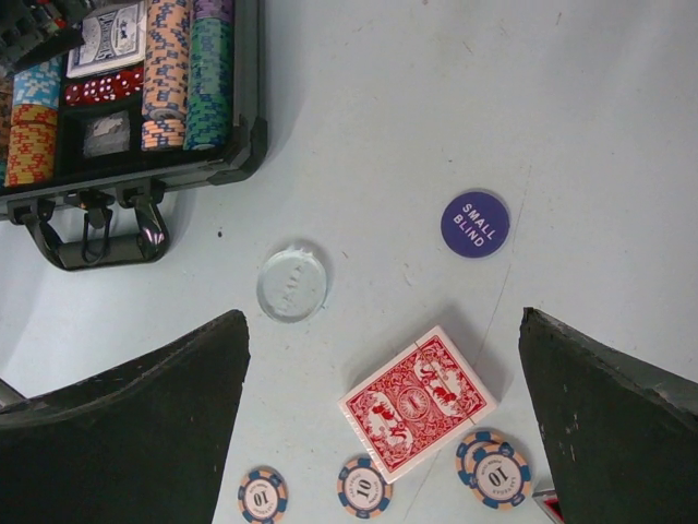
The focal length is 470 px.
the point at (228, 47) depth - 15.2 inches
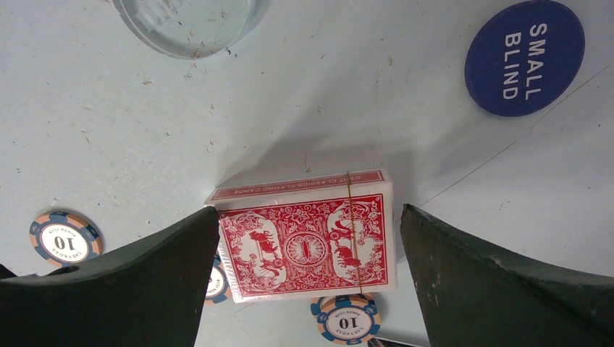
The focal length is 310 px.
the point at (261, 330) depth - 8.2 inches
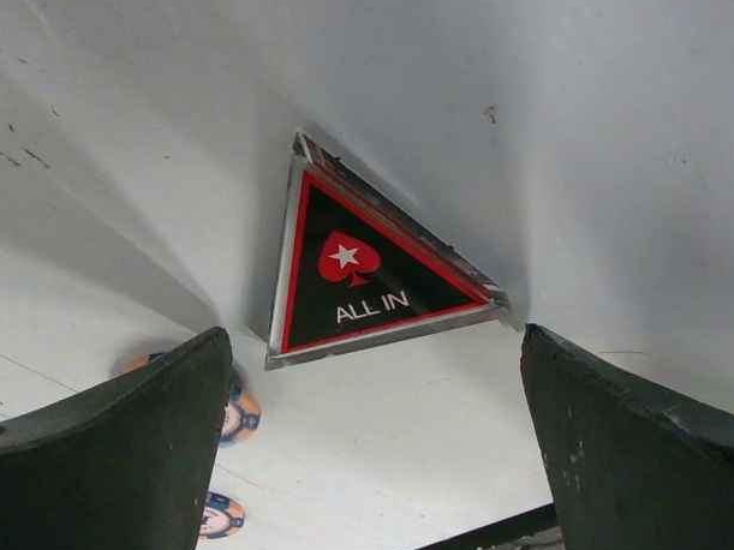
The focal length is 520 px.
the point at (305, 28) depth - 3.8 inches
